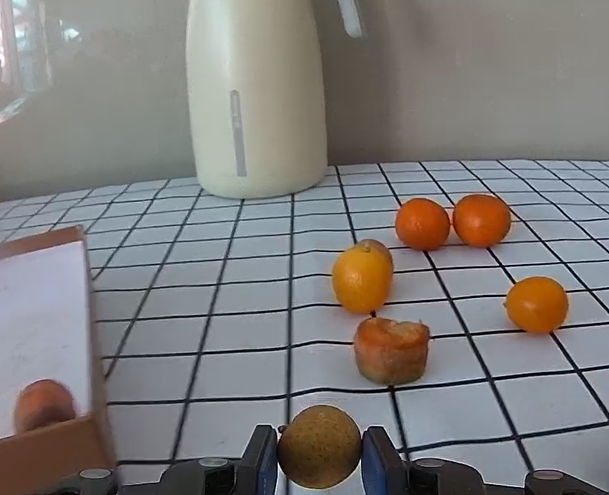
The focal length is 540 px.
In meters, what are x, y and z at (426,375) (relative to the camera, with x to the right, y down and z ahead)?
(0.058, 0.060, 0.246)

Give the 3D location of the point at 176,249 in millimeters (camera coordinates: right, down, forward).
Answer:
(-100, 0, 415)

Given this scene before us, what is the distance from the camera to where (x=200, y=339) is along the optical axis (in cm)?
29.1

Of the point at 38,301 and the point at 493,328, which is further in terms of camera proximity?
the point at 38,301

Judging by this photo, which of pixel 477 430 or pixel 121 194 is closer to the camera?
pixel 477 430

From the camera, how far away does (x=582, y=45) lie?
585 millimetres

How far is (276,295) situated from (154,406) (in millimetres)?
117

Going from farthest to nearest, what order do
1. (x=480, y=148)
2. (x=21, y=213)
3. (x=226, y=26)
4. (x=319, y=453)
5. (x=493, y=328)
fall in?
(x=480, y=148)
(x=21, y=213)
(x=226, y=26)
(x=493, y=328)
(x=319, y=453)

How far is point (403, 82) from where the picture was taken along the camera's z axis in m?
0.609

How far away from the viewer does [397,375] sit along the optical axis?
23.7 cm

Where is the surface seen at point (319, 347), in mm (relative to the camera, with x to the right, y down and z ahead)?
(8, 52, 276)

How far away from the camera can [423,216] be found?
1.211 ft

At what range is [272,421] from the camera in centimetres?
22.4

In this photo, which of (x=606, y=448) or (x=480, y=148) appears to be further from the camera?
(x=480, y=148)

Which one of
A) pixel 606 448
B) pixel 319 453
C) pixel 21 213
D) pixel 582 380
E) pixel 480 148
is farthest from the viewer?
pixel 480 148

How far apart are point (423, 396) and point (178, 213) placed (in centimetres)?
33.2

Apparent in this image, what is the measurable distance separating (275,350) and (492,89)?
1.576 ft

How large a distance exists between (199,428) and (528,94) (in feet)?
1.879

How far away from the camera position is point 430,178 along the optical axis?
0.549 metres

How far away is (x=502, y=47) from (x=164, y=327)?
518mm

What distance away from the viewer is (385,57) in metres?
0.599

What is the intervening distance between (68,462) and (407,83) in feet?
1.836

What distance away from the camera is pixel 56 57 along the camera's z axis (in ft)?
1.944
